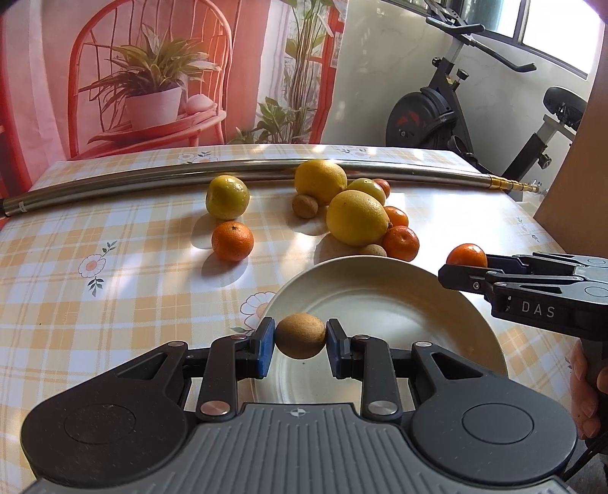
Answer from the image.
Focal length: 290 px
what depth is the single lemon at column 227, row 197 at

26.8 cm

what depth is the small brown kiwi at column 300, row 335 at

13.5 cm

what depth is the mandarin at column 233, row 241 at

23.7 cm

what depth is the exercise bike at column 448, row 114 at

97.3 cm

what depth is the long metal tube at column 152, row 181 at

30.8 cm

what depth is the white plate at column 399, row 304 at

23.6 cm

